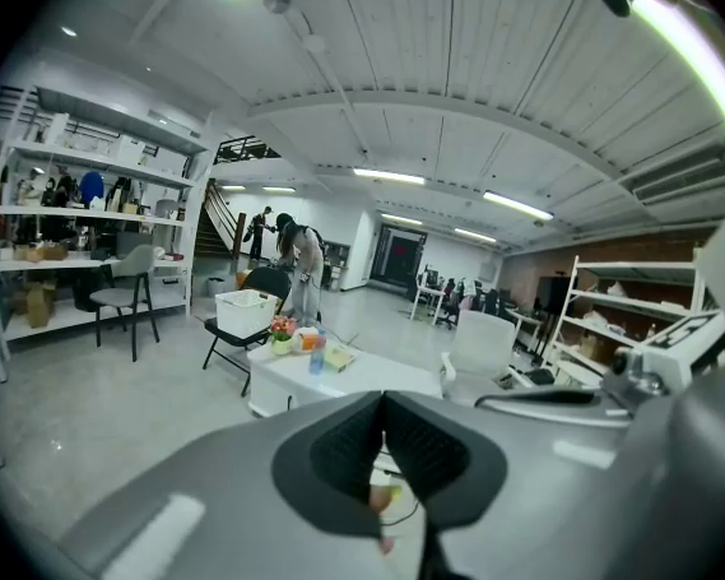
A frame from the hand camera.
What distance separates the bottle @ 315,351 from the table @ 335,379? 0.17 m
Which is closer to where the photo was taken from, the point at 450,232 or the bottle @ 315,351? the bottle @ 315,351
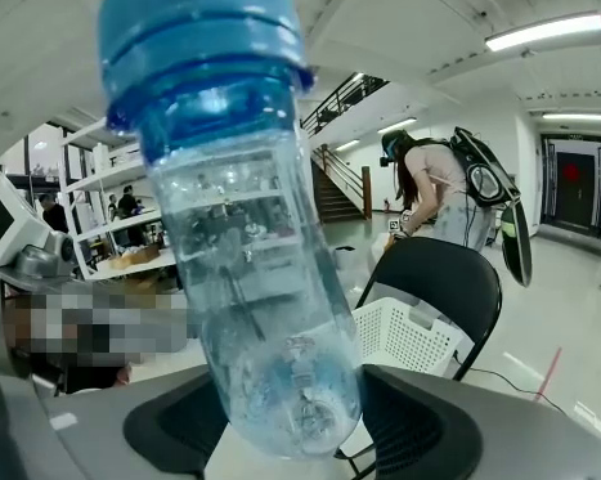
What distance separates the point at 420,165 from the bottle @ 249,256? 1.18 m
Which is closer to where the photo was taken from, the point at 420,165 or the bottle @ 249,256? the bottle @ 249,256
